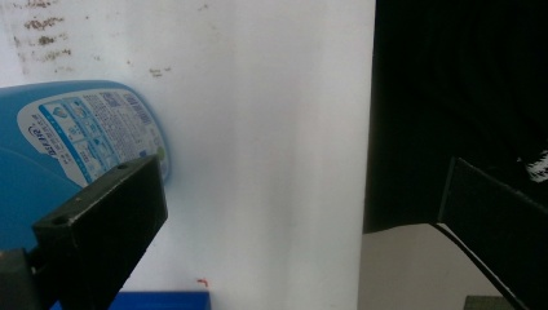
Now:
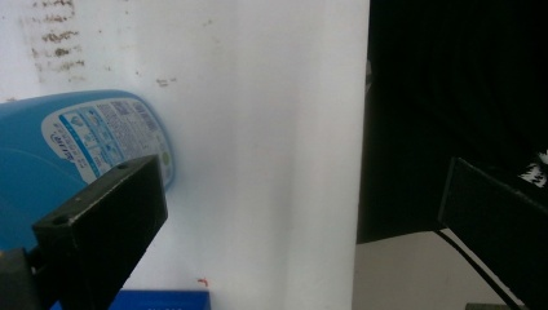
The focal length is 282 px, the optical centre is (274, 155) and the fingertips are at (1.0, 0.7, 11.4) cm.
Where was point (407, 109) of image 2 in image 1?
[413, 98]
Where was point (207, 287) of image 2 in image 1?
[207, 287]
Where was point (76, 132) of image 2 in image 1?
[60, 124]
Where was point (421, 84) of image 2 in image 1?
[428, 71]
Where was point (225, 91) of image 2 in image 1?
[223, 81]
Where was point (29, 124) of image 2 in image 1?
[3, 115]
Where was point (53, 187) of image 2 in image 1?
[32, 185]
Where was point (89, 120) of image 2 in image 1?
[75, 112]
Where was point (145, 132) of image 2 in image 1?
[138, 125]
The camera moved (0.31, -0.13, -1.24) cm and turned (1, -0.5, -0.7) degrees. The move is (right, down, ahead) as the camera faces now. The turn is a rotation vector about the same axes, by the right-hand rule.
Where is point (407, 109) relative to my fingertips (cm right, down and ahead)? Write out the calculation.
Match in image 1: (413, 98)
Lens distortion: small
Corrected for the turn = (413, 98) rotated by (-1, 0.5, 0.7) degrees = (416, 105)
Shift in x = 416 − 407 = 9 px, too small to triangulate
Depth by eye ≈ 32.2 cm
Right of the camera ≈ 15.4 cm
Down from the camera ≈ -5.3 cm
From the fingertips = (right, down, depth) − fingertips = (15.4, -5.3, 32.2) − (1.0, 0.7, 11.4) = (14.4, -6.0, 20.8) cm
Between the fingers? no
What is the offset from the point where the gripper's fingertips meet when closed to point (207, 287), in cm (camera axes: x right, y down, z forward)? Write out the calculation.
Match in image 1: (207, 287)
Lens distortion: small
Corrected for the turn = (207, 287) rotated by (-1, 0.5, 0.7) degrees = (207, 292)
Shift in y = 292 − 287 = 5 px, too small to triangulate
Depth by eye ≈ 27.1 cm
Right of the camera = (x − centre x) × depth / focal length = (207 − 274) × 27.1 / 282 = -6.4 cm
Down from the camera = (y − centre y) × depth / focal length = (287 − 155) × 27.1 / 282 = 12.7 cm
From the fingertips = (right, down, depth) − fingertips = (-6.4, 12.7, 27.1) − (1.0, 0.7, 11.4) = (-7.4, 12.0, 15.7) cm
Between the fingers? no
